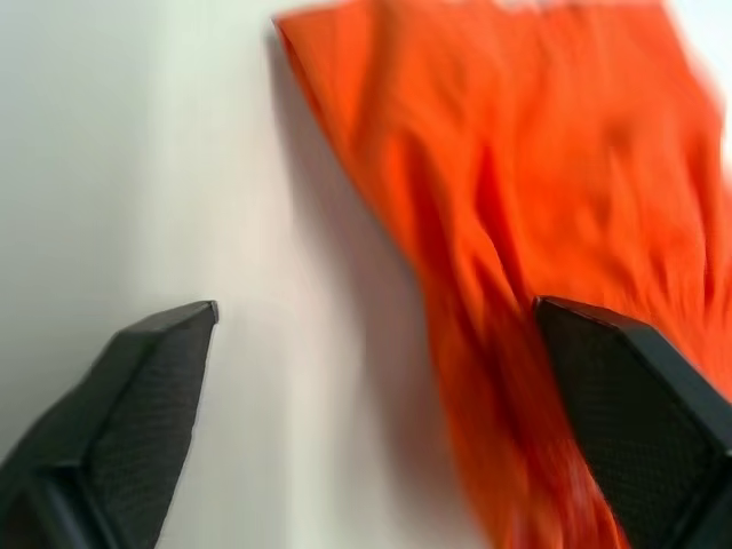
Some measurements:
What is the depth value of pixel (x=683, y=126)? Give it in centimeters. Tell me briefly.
Seen from the camera, pixel (x=683, y=126) lies at a depth of 14.1 cm.
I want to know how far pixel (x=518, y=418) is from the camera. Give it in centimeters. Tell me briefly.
Seen from the camera, pixel (x=518, y=418) lies at a depth of 9.3 cm.
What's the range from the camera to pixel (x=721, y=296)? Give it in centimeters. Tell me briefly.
Relative to the camera, pixel (x=721, y=296) sits at a depth of 12.2 cm.
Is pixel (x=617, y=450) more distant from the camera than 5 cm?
yes
